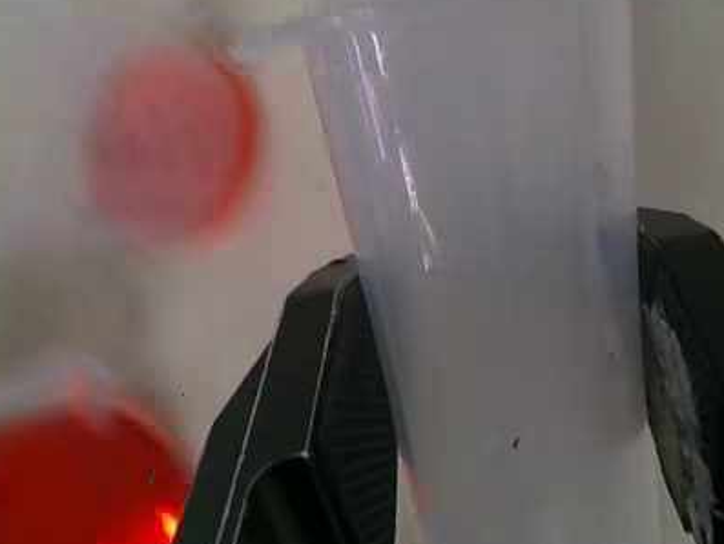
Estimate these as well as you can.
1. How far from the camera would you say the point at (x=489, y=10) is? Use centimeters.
Approximately 6.9 cm.
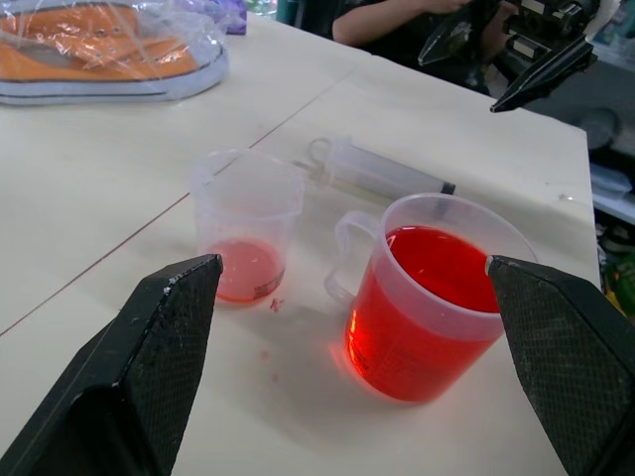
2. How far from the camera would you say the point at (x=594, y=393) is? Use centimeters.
Approximately 6.3 cm.
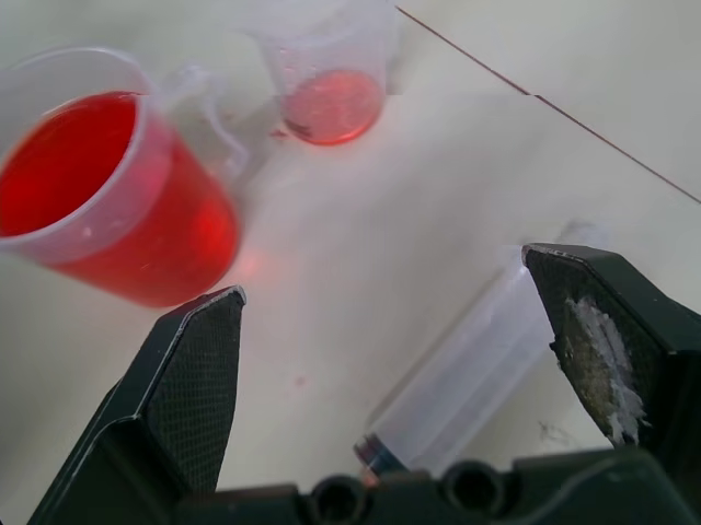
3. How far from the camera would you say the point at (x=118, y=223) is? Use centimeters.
Approximately 15.8 cm.
